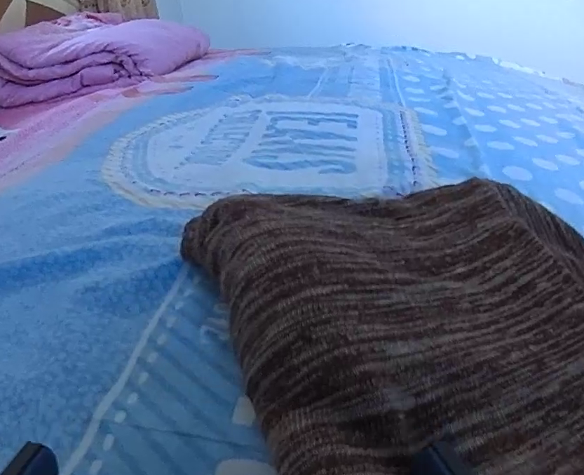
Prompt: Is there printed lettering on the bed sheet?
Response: Yes, there is printed lettering on the bed sheet.

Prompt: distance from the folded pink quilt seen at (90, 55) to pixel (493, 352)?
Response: 94.0 centimetres.

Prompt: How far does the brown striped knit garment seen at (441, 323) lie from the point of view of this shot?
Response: 14.1 centimetres.

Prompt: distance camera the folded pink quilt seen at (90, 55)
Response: 80.1 centimetres.

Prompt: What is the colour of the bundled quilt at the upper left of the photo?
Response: Pinkish purple

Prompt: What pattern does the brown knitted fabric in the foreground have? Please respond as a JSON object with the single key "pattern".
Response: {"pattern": "striped"}

